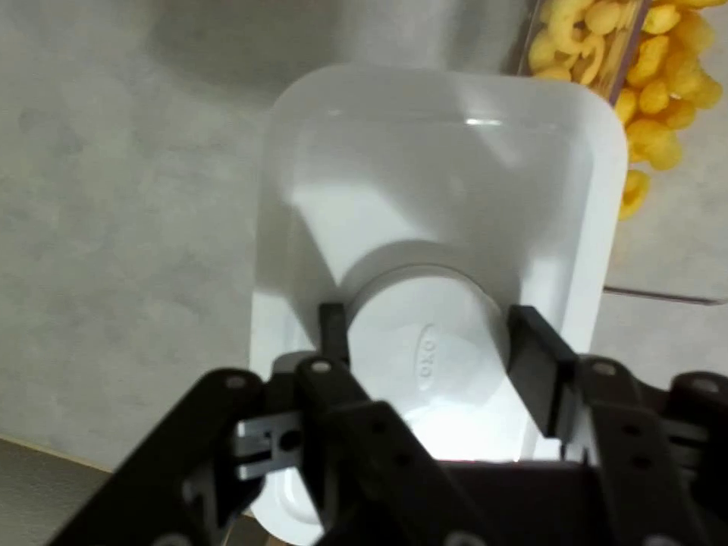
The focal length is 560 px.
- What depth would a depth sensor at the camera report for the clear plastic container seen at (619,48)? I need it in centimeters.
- roughly 32.0 centimetres
